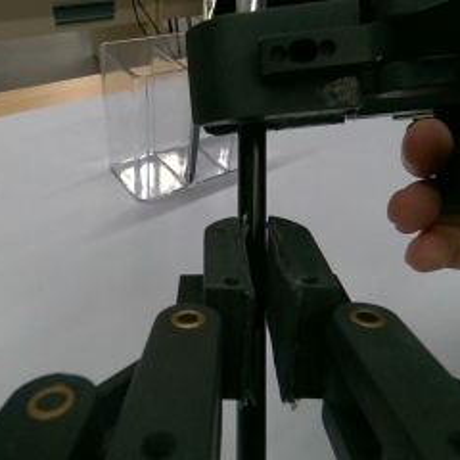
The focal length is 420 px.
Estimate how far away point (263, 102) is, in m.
0.08
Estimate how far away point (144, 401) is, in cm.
5.3
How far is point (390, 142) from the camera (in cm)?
42.8
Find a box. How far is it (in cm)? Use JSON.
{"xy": [140, 106], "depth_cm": 26.7}
